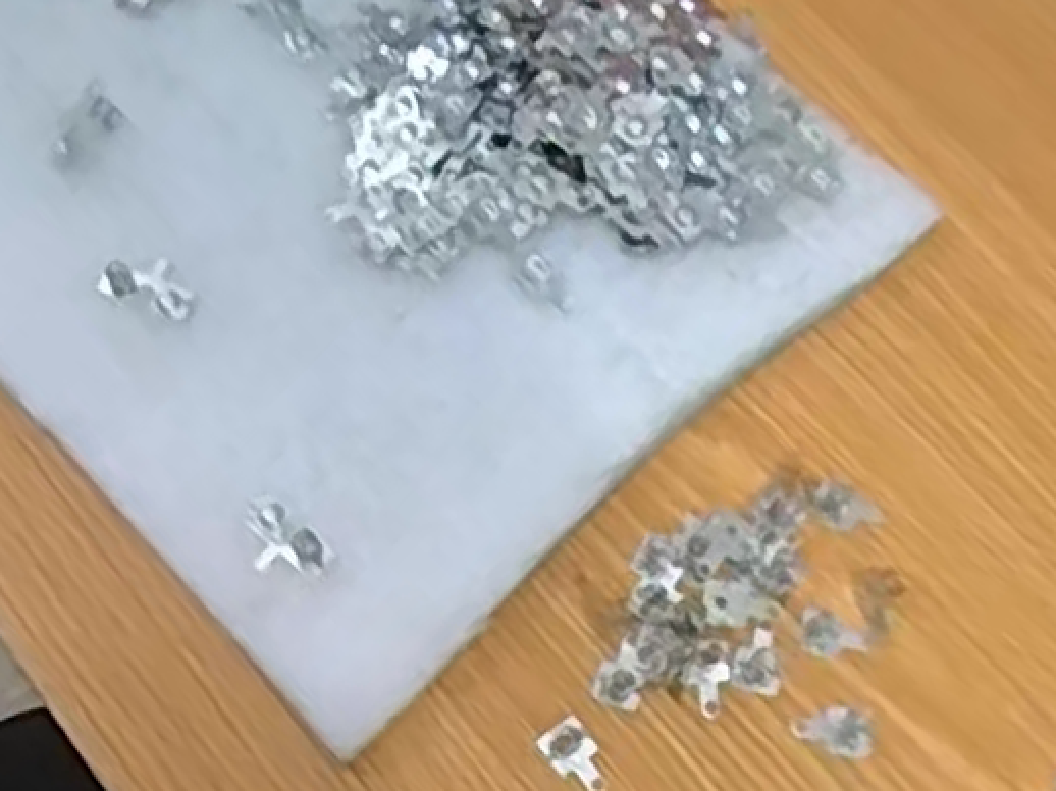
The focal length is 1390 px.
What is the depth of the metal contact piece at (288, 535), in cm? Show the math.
Edge pixels: (254, 559), (332, 558)
Actual size ≈ 1.6 cm
Size in pixels = √((332 − 254)² + (559 − 558)²) = 78 px
Depth = focal length × actual size ÷ size in pixels = 1390 × 1.6 ÷ 78 = 28.5 cm
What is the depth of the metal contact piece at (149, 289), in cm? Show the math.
Edge pixels: (101, 272), (195, 304)
Actual size ≈ 2.2 cm
Size in pixels = √((195 − 101)² + (304 − 272)²) = 99 px
Depth = focal length × actual size ÷ size in pixels = 1390 × 2.2 ÷ 99 = 30.9 cm
